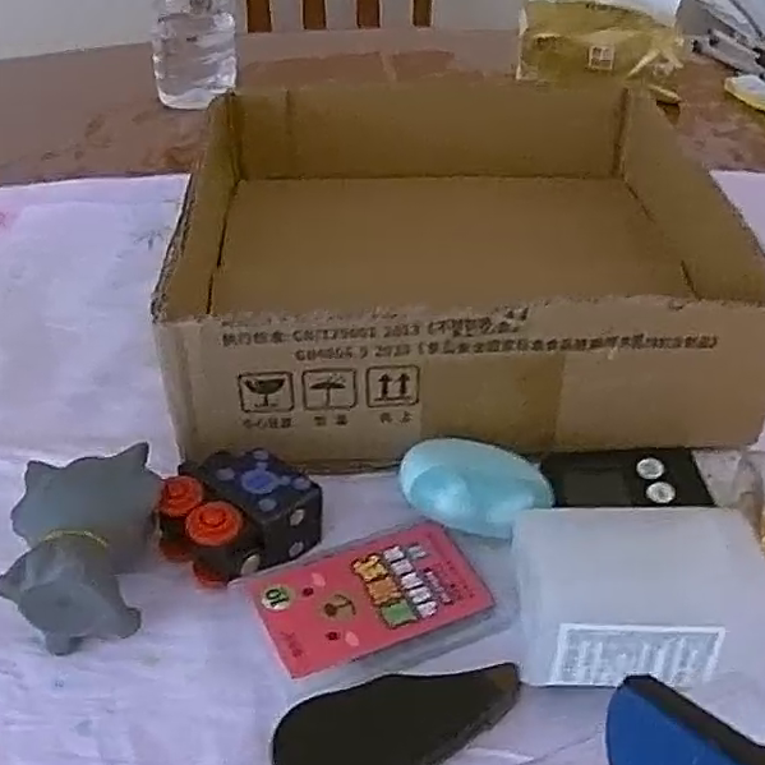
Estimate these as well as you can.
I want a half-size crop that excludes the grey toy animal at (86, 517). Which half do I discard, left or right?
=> Left.
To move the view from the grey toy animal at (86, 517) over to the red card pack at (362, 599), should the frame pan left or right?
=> Right.
